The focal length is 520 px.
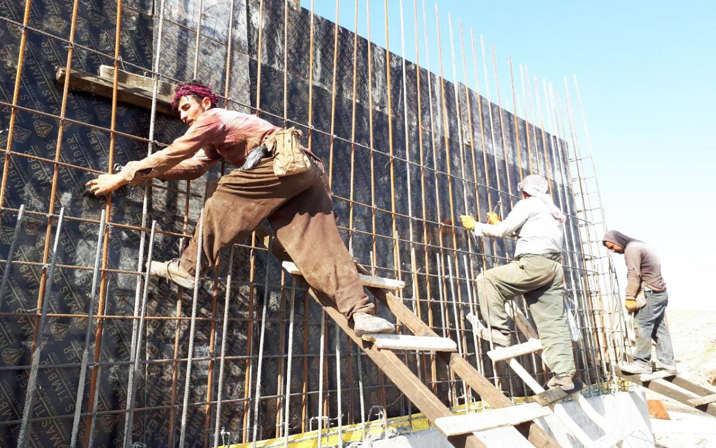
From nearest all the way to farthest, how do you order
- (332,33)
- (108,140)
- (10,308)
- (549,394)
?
(10,308) < (108,140) < (549,394) < (332,33)

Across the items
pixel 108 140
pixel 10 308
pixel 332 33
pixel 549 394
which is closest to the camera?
pixel 10 308

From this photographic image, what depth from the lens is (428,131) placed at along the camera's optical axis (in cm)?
543

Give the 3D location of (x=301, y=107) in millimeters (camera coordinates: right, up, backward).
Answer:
(-458, 948, -4199)

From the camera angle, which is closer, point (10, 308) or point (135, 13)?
point (10, 308)

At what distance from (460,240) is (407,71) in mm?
1837

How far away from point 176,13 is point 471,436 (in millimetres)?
3215

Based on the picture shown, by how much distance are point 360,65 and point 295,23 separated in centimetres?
79

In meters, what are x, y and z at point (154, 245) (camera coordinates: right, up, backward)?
(-1.22, -0.13, -3.09)

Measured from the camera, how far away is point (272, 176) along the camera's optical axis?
275 centimetres

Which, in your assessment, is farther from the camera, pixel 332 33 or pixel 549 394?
pixel 332 33

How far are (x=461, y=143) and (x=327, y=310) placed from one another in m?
3.46

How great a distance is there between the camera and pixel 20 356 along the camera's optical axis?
2547mm

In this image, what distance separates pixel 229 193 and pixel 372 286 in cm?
105

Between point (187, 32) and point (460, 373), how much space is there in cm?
286

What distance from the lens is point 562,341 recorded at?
13.4 feet

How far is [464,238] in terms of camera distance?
532 centimetres

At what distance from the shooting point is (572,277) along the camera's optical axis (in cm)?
647

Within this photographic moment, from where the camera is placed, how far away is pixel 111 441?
269 centimetres

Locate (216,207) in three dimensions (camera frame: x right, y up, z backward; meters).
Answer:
(-0.78, 0.09, -2.84)

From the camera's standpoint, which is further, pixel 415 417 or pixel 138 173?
pixel 415 417

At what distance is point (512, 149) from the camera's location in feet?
22.1

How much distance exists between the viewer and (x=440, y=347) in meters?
2.82
